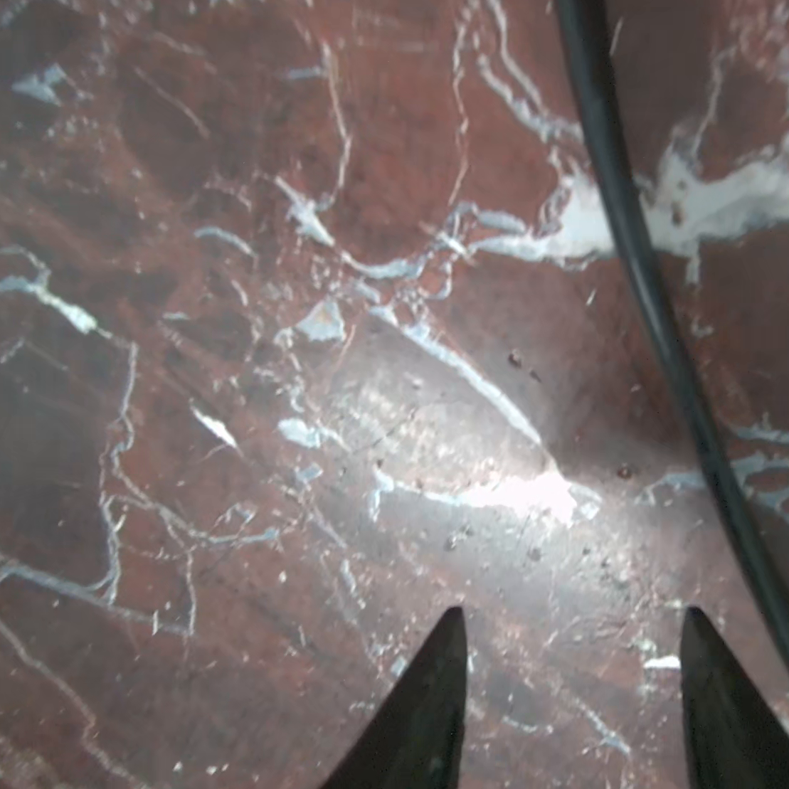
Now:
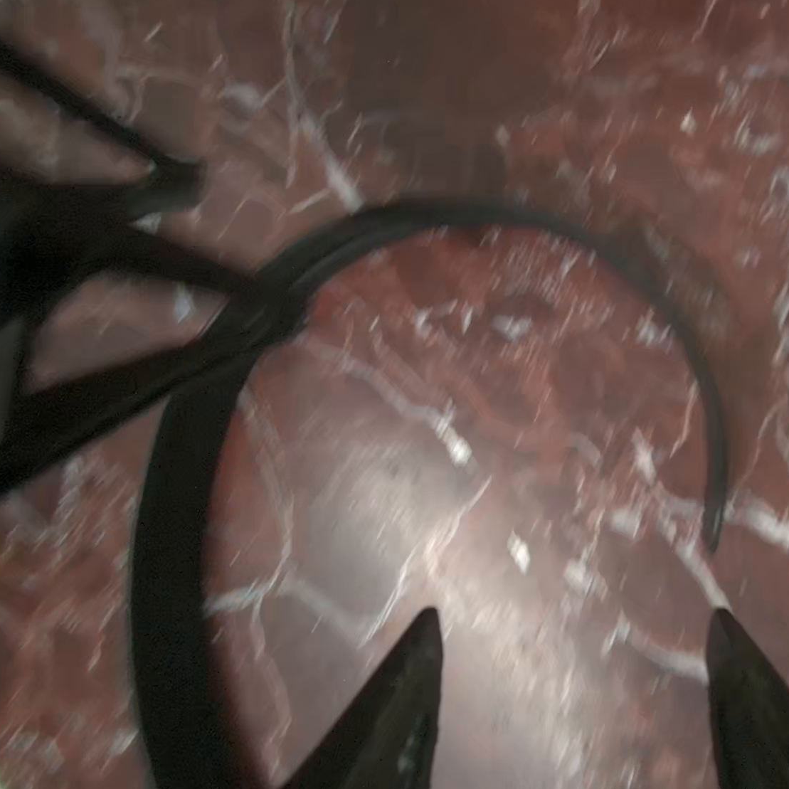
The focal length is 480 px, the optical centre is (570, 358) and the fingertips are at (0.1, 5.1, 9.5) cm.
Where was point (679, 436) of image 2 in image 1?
[342, 153]
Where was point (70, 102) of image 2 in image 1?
out of view
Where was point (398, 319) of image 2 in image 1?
out of view
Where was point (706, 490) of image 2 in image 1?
[408, 226]
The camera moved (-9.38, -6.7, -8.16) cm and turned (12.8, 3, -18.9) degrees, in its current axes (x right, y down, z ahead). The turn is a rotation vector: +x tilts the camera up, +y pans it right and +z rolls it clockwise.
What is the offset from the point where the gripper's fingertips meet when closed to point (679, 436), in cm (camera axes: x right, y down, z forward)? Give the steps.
Same point in image 1: (342, 153)
Lens distortion: small
With the camera's turn undone = (342, 153) rotated by (-12.8, -3, 18.9) degrees = (389, 205)
Parallax in x = 389 - 679 = -290 px
Pixels from centre = 389 - 570 = -181 px
Depth = (focal length * move right - pixels from centre * move ahead) / parallax = (480 * (-9.38) - (-181) * (-8.16)) / (-290) = (-4502.4 - 1476.96) / (-290) = -5979.36 / (-290) = 20.6 cm
Right of the camera ≈ 4.7 cm
Down from the camera ≈ 3.1 cm
Offset = (right, down, depth) - fingertips = (4.7, 3.1, 20.6) - (0.1, 5.1, 9.5) = (4.6, -2.0, 11.1) cm
Between the fingers? no
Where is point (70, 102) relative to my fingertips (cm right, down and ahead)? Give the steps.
Same point in image 1: out of view, so can't triangulate
Depth by eye ≈ 13.4 cm
Right of the camera ≈ -14.0 cm
Down from the camera ≈ -6.7 cm
Offset = (right, down, depth) - fingertips = (-14.0, -6.7, 13.4) - (0.1, 5.1, 9.5) = (-14.1, -11.8, 3.9) cm
Between the fingers? no
